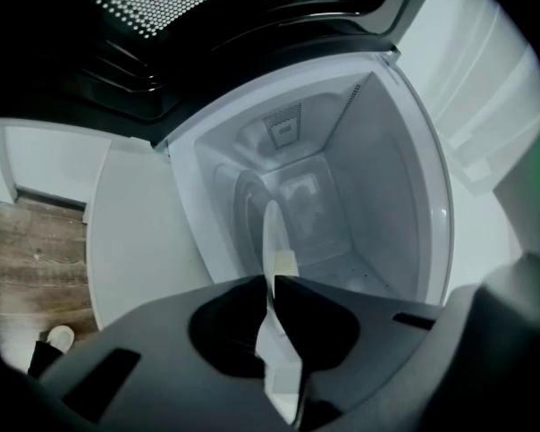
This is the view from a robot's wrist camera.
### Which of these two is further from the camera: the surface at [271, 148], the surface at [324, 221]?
The surface at [324, 221] is the farther one.

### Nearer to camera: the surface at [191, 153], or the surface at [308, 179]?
The nearer one is the surface at [191, 153].

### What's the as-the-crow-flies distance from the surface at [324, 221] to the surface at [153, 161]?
Estimated: 34.1 cm.

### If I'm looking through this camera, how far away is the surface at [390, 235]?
Depth: 14.5 cm.

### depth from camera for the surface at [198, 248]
Looks like 11.0 cm.

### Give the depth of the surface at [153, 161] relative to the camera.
It's roughly 8.6 cm from the lens.

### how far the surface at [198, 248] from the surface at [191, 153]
Approximately 8.1 cm.

